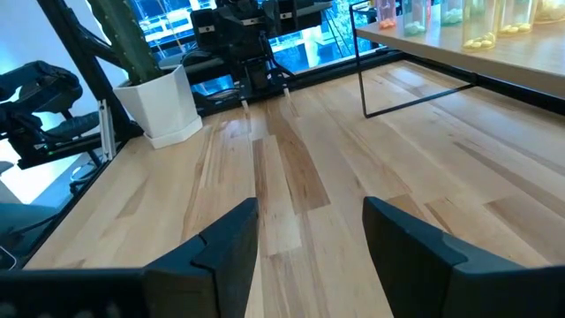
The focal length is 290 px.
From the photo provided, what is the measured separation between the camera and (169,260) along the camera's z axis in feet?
0.20

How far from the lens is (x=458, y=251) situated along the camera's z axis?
0.209ft

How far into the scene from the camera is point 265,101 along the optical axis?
2.323 ft

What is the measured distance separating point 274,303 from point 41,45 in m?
3.46

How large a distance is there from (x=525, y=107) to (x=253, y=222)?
1.570 feet

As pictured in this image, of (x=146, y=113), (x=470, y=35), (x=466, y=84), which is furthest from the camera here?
(x=146, y=113)

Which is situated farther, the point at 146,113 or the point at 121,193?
the point at 146,113

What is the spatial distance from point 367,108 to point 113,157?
1.832 feet

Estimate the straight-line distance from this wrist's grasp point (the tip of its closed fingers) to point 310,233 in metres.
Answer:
0.20

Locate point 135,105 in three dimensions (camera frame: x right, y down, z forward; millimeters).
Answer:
(-302, -106, 563)

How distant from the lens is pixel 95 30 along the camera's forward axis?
652mm

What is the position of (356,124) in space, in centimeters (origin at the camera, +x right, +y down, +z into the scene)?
(11.7, -5.9, 48.6)

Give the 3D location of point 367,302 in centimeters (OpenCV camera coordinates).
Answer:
(6.3, 11.3, 22.3)

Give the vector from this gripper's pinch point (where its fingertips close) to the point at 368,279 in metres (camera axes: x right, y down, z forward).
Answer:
(0.058, 0.083, 0.130)

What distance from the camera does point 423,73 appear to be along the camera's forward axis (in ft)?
1.99

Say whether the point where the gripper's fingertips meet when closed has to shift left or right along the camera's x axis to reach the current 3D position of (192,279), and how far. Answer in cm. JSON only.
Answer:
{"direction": "left", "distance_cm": 2.7}

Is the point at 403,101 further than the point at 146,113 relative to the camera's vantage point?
No

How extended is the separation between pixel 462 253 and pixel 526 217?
26.0 cm

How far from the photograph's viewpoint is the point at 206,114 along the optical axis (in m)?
0.72

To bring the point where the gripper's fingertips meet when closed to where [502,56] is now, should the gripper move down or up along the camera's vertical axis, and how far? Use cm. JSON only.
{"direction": "up", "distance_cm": 8.8}

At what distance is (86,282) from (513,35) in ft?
0.97

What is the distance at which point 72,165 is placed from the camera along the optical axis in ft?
9.97

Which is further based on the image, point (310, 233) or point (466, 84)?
point (466, 84)

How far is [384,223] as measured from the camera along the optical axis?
8.6 centimetres

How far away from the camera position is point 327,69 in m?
0.75

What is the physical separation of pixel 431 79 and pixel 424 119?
17.8cm

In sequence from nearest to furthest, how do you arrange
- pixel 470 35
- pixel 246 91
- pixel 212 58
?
1. pixel 470 35
2. pixel 246 91
3. pixel 212 58
